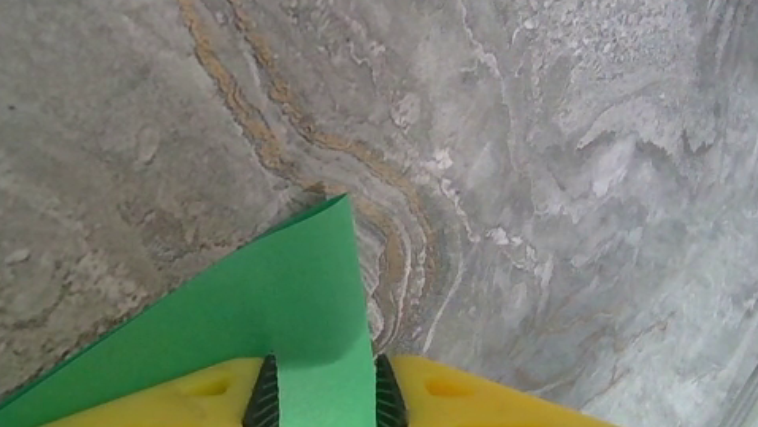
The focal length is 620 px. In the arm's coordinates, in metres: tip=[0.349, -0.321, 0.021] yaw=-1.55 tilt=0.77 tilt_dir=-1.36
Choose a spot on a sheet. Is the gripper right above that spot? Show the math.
Sheet: pixel (278, 313)
Where the gripper would land: (297, 369)
Gap right in the image ≈ -0.004 m
Gap up in the image ≈ 0.012 m
Image right, in the arm's axes = (cos(yaw), sin(yaw)) = (cos(-1.55), sin(-1.55)) = (0.021, -1.000)
Image up, in the arm's axes = (-sin(yaw), cos(yaw)) = (1.000, 0.021)
Move = gap right · image right + gap up · image up = -0.004 · (0.021, -1.000) + 0.012 · (1.000, 0.021) = (0.012, 0.004) m
Target = tip + move = (0.349, -0.321) + (0.012, 0.004) = (0.361, -0.317) m
Distance to move = √(0.012² + 0.004²) = 0.013 m
Lined up (within 0.02 m)? 0.013 < 0.02, so yes
